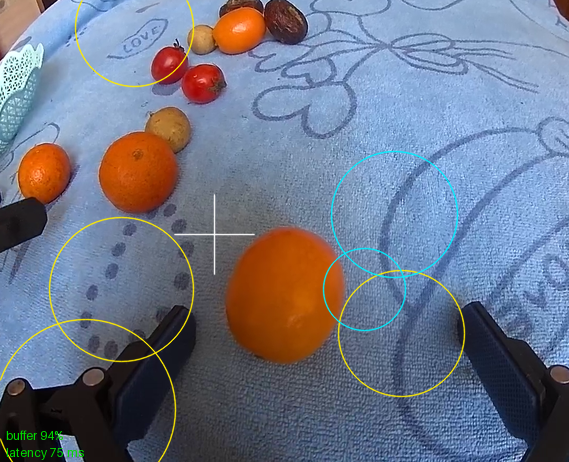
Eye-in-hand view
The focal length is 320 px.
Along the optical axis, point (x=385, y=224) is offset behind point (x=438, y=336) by one inch.
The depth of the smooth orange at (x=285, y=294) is four inches.
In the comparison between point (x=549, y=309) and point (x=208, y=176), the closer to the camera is point (x=549, y=309).
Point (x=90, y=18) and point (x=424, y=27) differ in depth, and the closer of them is point (x=424, y=27).
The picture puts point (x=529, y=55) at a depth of seven inches.
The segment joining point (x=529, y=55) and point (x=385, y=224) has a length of nine inches.
